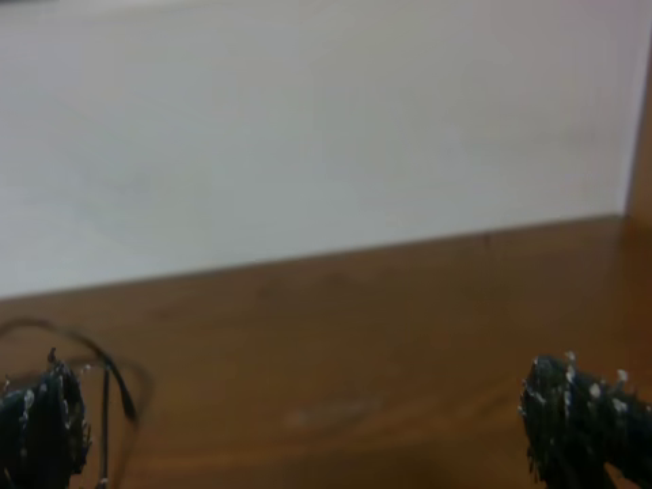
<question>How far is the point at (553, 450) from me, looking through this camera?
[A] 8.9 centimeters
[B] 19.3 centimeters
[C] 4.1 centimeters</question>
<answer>A</answer>
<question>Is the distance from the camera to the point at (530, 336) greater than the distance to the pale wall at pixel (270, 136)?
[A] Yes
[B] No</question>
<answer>B</answer>
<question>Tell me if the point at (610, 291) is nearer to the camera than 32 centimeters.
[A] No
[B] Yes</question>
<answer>A</answer>
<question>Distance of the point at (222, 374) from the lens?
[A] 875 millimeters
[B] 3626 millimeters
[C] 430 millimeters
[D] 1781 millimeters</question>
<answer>C</answer>
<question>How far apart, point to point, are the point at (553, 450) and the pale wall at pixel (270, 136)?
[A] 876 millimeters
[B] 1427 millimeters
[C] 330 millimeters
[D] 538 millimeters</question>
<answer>D</answer>
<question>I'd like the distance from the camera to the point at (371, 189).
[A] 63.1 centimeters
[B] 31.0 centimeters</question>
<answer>A</answer>
